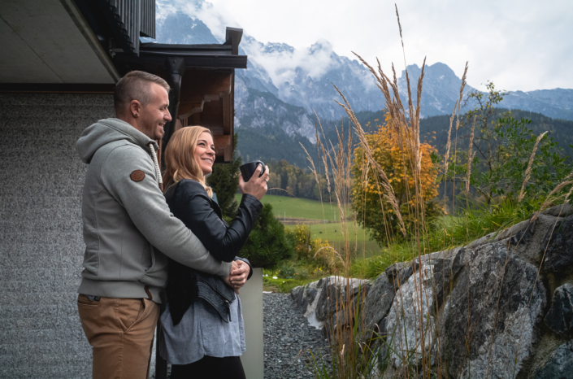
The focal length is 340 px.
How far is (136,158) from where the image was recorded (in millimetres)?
961

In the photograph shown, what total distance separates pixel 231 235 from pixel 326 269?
618 centimetres

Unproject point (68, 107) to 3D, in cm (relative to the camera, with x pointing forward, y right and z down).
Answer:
(249, -160, -60)

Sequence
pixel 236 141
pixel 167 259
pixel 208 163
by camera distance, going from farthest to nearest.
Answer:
1. pixel 236 141
2. pixel 208 163
3. pixel 167 259

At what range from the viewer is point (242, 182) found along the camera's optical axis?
4.04 feet

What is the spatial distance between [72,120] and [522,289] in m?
2.98

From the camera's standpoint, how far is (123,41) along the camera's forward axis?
6.70ft

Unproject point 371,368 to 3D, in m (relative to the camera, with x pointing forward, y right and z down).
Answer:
(1.37, 0.34, 0.72)

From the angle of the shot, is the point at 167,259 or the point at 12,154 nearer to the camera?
the point at 167,259

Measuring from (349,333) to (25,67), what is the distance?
240 cm

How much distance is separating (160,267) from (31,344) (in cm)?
199

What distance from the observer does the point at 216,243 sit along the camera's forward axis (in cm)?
102

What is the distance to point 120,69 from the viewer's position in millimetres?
2406

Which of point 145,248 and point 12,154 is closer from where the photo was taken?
point 145,248

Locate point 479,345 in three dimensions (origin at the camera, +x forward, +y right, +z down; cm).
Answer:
(165, 94, 75)

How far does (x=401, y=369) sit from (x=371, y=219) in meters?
6.36

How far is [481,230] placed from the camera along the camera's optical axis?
2293 mm

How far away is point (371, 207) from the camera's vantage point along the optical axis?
25.8 ft

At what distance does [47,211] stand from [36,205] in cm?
8

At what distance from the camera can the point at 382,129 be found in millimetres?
7812

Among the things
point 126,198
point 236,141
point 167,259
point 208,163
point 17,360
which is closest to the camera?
point 126,198

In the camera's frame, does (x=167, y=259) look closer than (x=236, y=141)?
Yes

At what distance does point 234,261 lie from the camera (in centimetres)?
123
